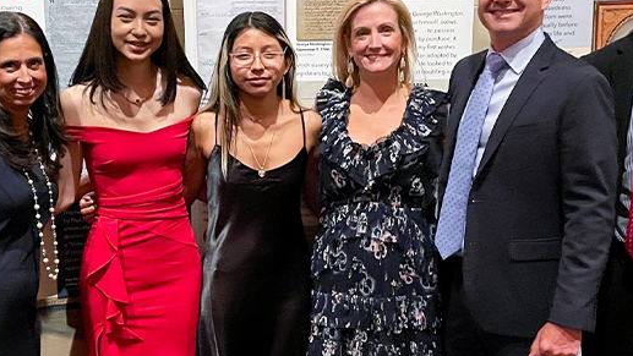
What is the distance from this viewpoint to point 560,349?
6.45 ft

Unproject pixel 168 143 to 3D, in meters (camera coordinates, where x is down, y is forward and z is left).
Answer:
(-0.13, 2.40, 0.56)

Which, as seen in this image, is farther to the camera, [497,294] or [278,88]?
[278,88]

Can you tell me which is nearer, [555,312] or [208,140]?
[555,312]

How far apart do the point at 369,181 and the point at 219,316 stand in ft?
2.54

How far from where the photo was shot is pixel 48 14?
8.77 ft

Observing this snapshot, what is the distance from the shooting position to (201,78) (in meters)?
2.75

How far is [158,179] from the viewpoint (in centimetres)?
241

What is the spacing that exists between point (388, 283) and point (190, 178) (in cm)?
88

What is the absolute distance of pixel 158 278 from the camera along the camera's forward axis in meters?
2.42

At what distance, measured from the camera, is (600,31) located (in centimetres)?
293

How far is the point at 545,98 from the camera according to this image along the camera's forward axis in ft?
6.44

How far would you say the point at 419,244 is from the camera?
2269mm

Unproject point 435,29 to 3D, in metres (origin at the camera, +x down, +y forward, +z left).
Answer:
(-0.66, 2.92, -0.53)

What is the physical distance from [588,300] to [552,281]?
0.12m

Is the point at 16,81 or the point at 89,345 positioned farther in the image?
the point at 89,345

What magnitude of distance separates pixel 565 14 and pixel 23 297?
2477 mm

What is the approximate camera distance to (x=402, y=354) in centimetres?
227

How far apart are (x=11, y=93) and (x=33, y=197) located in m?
0.34

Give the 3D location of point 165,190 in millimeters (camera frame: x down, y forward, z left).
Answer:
(46, 2417, 567)

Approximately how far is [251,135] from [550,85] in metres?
1.05
